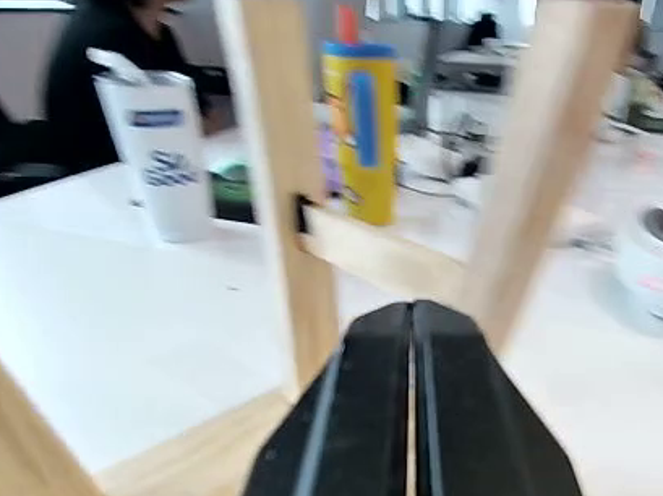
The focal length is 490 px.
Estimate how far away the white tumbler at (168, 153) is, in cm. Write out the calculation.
Actual span: about 8.3 cm
Endpoints: (124, 161), (201, 148)
Span in pixels = sqrt((201 - 124)^2 + (161 - 148)^2) = 78 px
Distance = focal length * actual span / span in pixels = 490 * 8.3 / 78 = 52.1 cm
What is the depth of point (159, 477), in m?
0.278
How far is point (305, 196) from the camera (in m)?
0.233
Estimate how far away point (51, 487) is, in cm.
22.4
